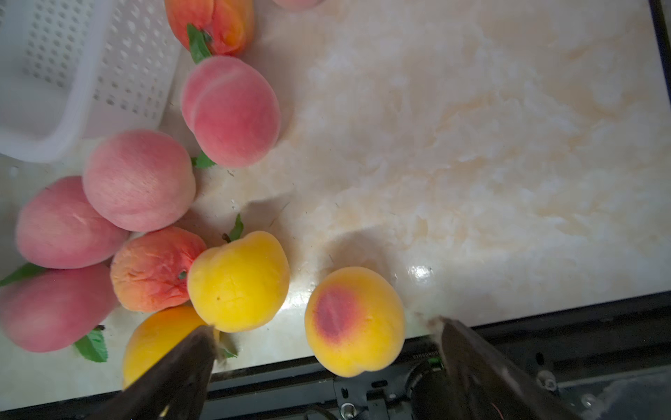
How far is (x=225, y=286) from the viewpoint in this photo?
179 mm

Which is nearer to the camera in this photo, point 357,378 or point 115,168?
point 115,168

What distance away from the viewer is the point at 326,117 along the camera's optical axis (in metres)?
0.24

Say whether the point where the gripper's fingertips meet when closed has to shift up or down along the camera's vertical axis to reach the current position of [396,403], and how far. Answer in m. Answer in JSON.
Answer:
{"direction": "down", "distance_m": 0.107}

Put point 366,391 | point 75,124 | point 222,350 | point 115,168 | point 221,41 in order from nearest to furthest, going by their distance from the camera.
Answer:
1. point 75,124
2. point 115,168
3. point 221,41
4. point 366,391
5. point 222,350

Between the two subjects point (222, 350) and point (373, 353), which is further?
point (222, 350)

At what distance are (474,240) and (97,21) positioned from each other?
0.33 metres

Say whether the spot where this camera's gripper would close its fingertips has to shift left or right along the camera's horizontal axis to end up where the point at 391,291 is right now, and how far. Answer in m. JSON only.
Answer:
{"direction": "right", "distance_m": 0.052}

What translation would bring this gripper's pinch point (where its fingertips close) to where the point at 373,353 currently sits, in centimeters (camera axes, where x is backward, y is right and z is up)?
(-7.5, 3.2, -5.1)

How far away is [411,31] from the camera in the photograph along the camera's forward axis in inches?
8.98

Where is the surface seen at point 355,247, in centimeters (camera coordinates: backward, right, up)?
(-24.1, 2.9, -4.2)

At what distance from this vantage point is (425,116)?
0.754 ft

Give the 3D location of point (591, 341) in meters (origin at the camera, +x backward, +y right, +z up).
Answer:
(-0.215, 0.242, -0.119)

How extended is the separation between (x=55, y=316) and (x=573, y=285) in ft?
1.53

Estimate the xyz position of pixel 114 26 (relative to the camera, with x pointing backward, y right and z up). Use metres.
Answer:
(-0.158, -0.145, 0.111)

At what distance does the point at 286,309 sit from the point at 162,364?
0.19 meters

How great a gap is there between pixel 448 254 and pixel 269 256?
0.17 meters

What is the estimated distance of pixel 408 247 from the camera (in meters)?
0.24

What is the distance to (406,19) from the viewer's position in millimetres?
228

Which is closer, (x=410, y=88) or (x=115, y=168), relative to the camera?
(x=115, y=168)

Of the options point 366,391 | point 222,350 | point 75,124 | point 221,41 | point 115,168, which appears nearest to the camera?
point 75,124

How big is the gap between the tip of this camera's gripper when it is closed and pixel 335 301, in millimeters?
87

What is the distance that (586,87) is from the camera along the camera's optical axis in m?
0.21

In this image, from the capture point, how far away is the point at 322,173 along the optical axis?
24.2 centimetres

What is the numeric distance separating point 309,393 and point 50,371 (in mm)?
322

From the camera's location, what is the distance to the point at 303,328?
249 mm

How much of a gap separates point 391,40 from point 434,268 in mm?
214
